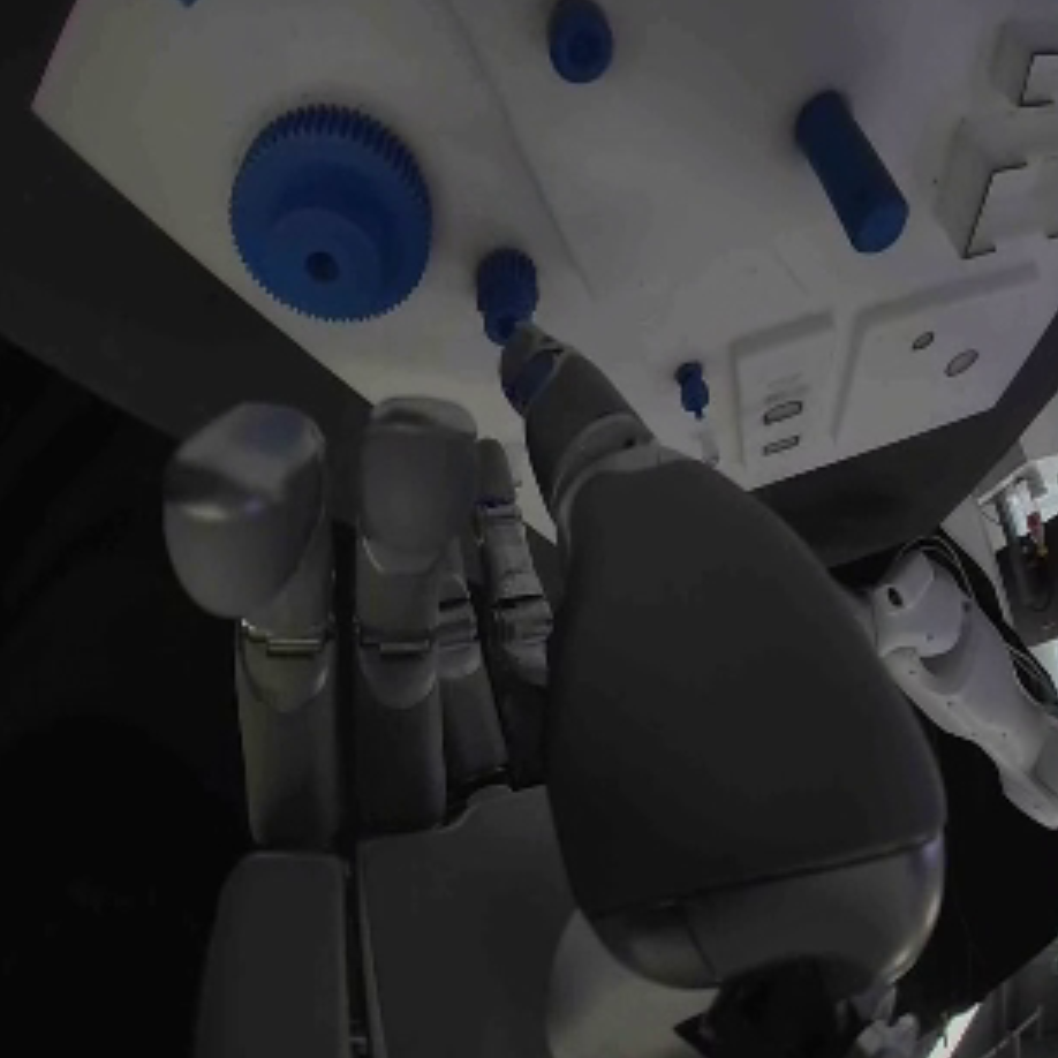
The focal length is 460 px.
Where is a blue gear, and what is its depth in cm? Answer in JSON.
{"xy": [330, 212], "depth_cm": 9.9}
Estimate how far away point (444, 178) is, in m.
0.119
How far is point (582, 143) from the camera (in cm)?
10.6
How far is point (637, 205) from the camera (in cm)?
12.5
